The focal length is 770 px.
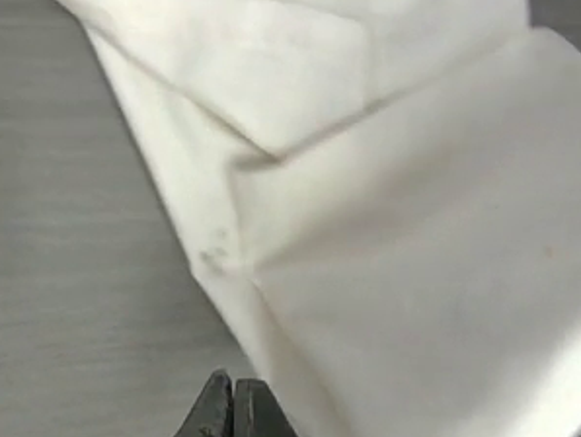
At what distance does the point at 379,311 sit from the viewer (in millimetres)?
304

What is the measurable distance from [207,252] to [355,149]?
0.086 m

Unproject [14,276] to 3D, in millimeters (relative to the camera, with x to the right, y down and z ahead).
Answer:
(-117, 25, 319)

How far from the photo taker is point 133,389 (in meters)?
0.351

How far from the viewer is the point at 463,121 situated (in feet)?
1.247

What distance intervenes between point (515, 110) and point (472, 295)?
12.4 cm

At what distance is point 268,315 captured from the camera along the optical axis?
354 millimetres

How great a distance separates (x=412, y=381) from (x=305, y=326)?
64 mm

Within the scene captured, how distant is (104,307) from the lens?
0.340 metres

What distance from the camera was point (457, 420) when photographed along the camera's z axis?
9.79 inches

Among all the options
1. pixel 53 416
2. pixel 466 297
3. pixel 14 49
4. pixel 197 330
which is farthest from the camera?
pixel 197 330

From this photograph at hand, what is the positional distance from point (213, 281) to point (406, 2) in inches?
6.61

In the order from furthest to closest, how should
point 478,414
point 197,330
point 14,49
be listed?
point 197,330 → point 14,49 → point 478,414

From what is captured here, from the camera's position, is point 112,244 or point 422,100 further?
point 422,100

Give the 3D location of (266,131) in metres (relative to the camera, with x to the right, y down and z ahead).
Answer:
(-0.012, -0.040, 0.363)

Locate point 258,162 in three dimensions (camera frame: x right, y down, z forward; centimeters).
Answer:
(-1.5, -2.5, 36.5)

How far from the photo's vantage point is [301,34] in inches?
14.47

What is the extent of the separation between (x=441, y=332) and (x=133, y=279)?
143mm

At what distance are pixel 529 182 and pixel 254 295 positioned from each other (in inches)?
5.16

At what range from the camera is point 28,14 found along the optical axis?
310 mm

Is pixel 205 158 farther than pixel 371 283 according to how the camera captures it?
Yes

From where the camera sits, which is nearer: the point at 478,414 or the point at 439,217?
the point at 478,414

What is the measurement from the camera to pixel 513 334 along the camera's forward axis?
0.260 metres
